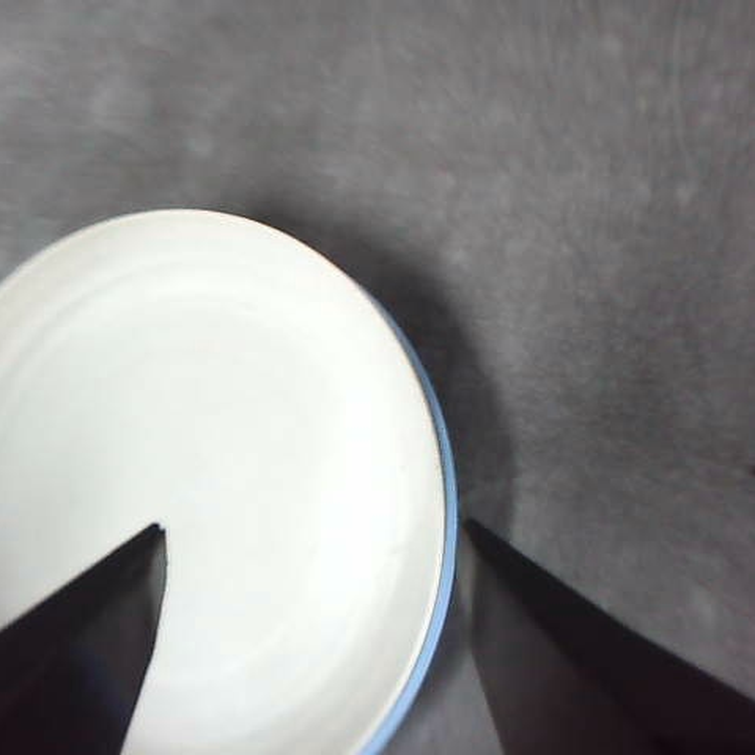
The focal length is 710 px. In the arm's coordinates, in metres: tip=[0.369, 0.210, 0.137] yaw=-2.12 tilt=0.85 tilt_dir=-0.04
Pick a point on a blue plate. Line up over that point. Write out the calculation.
Blue plate: pixel (441, 474)
Going straight down, the gripper lands at: (481, 582)
Offset right in the picture ~ -0.001 m
Offset up in the picture ~ 0.028 m
Picture right, in the arm's axes = (cos(yaw), sin(yaw)) = (cos(-2.12), sin(-2.12)) = (-0.522, -0.853)
Picture up, in the arm's axes = (-sin(yaw), cos(yaw)) = (0.853, -0.522)
Move = offset right * picture right + offset up * picture up = -0.001 * (-0.522, -0.853) + 0.028 * (0.853, -0.522) = (0.024, -0.014) m
Target = tip + move = (0.369, 0.210) + (0.024, -0.014) = (0.393, 0.196) m
Length of the move = sqrt(0.024**2 + (-0.014)**2) = 0.028 m
Lined up before the move (within 0.02 m)? 0.028 >= 0.02, so no
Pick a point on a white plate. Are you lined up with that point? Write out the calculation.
White plate: pixel (187, 456)
Going straight down, the gripper lands at: (481, 582)
Offset right in the picture ~ -0.100 m
Offset up in the picture ~ 0.044 m
Picture right, in the arm's axes = (cos(yaw), sin(yaw)) = (cos(-2.12), sin(-2.12)) = (-0.522, -0.853)
Picture up, in the arm's axes = (-sin(yaw), cos(yaw)) = (0.853, -0.522)
Move = offset right * picture right + offset up * picture up = -0.100 * (-0.522, -0.853) + 0.044 * (0.853, -0.522) = (0.090, 0.062) m
Target = tip + move = (0.369, 0.210) + (0.090, 0.062) = (0.459, 0.272) m
Length of the move = sqrt(0.090**2 + 0.062**2) = 0.109 m
Lined up (within 0.02 m)? 0.109 >= 0.02, so no
